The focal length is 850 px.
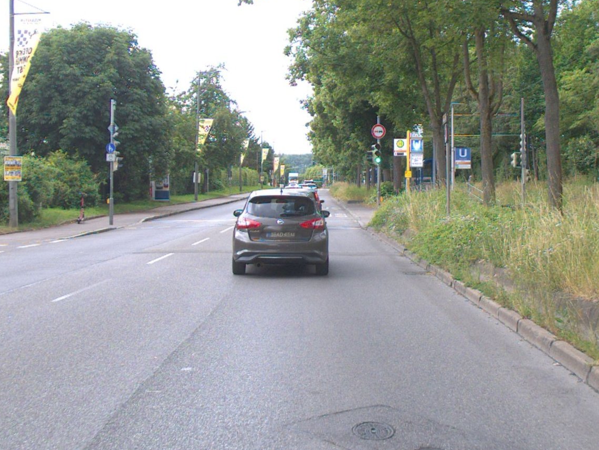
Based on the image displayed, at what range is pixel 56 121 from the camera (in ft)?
149

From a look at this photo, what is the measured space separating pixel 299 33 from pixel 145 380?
2670cm

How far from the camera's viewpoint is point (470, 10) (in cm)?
1608

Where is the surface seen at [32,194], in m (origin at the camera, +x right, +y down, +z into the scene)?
(-10.46, -1.14, 33.77)

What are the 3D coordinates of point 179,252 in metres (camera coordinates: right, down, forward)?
(-2.93, 0.64, 20.88)

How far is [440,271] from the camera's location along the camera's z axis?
1541cm

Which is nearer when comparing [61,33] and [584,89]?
[61,33]

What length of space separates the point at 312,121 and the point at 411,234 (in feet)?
153

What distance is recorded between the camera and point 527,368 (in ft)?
24.2

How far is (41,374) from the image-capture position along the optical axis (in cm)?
727

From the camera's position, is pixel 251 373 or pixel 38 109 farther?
pixel 38 109

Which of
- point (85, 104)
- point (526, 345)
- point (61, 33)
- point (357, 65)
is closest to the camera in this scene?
point (526, 345)

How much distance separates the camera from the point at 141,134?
46.9 m

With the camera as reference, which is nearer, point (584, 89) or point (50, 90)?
point (50, 90)

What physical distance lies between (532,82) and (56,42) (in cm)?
4301

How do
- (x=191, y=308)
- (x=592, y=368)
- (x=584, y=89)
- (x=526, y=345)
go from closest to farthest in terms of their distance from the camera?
(x=592, y=368)
(x=526, y=345)
(x=191, y=308)
(x=584, y=89)

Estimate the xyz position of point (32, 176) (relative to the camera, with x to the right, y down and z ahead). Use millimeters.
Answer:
(-10545, -1841, 34034)

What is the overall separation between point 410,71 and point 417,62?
1.60 meters

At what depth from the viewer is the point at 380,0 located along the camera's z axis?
73.1 feet

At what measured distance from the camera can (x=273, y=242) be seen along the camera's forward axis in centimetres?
1468

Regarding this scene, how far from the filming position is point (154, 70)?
5077cm

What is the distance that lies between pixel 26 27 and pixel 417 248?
61.8 ft

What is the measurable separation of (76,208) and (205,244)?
20789 millimetres
